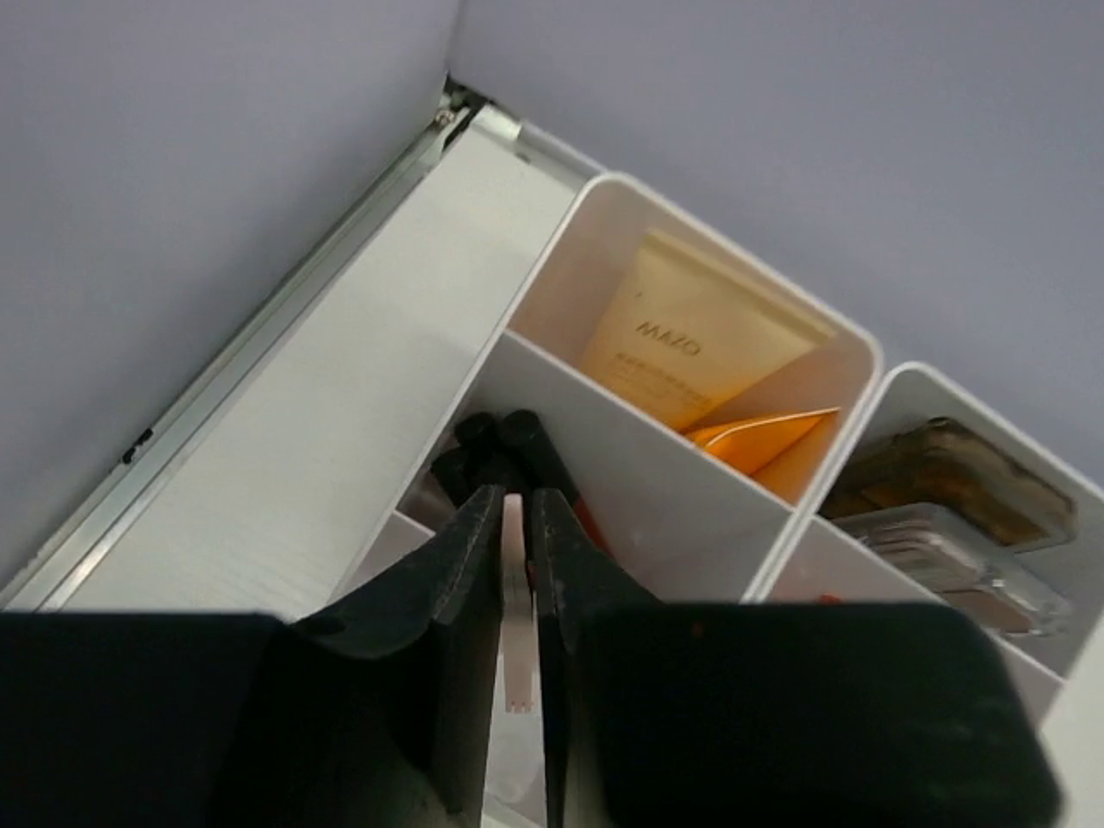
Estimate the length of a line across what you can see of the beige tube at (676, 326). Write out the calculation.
Actual size ≈ 4.6 cm
Edges: (619, 291), (762, 378)
Size in the image = √((762 − 619)² + (378 − 291)²) = 167 px
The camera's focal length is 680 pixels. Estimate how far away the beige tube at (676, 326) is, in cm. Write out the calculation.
Distance = focal length × actual size / size in the image = 680 × 4.6 / 167 = 18.7 cm
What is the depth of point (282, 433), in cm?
26.4
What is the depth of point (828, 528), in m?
0.181
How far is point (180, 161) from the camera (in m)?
0.206
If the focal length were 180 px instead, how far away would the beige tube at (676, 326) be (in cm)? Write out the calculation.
Distance = focal length × actual size / size in the image = 180 × 4.6 / 167 = 5.0 cm
